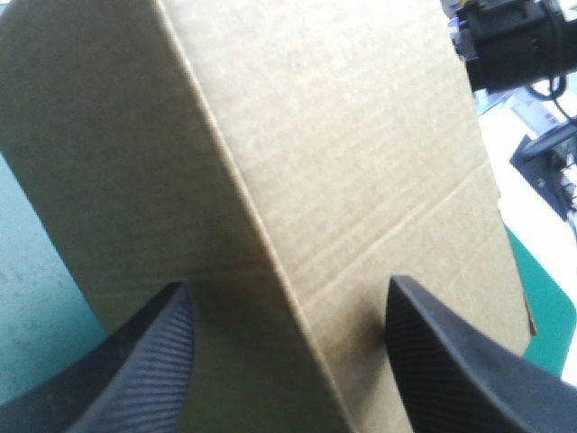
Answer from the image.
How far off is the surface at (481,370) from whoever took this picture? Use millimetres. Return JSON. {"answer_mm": 74}
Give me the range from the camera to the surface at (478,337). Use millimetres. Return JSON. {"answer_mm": 85}
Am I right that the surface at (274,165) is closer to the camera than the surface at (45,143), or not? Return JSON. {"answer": true}
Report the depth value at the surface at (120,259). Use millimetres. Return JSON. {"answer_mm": 138}
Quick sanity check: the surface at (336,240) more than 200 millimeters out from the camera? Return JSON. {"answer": false}
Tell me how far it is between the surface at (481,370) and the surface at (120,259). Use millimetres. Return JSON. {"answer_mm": 106}
